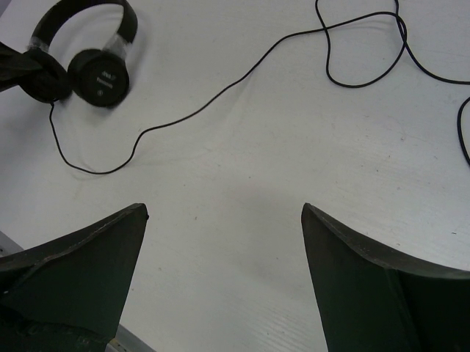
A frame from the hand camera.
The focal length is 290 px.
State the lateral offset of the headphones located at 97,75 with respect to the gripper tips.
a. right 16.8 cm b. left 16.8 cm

b

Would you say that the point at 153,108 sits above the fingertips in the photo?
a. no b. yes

b

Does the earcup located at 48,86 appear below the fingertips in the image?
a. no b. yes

a

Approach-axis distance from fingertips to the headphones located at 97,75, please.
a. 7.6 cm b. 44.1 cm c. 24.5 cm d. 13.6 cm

c

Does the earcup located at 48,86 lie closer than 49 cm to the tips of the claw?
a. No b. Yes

b

